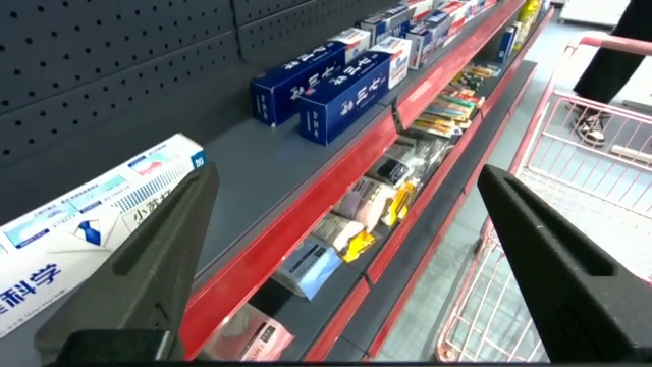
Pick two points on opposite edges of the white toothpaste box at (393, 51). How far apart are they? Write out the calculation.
Real span ~ 6.2 cm
Edges: (387, 37), (405, 75)
Span in the image = sqrt((405 - 387)**2 + (75 - 37)**2) = 42 px
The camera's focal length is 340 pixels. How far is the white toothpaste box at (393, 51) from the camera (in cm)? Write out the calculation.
Depth = focal length * real span / span in the image = 340 * 6.2 / 42 = 50.2 cm
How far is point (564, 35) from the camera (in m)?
2.979
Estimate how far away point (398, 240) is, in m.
0.860
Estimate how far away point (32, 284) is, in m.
0.244
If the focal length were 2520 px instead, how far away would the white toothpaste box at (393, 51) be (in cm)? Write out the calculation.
Depth = focal length * real span / span in the image = 2520 * 6.2 / 42 = 372.0 cm
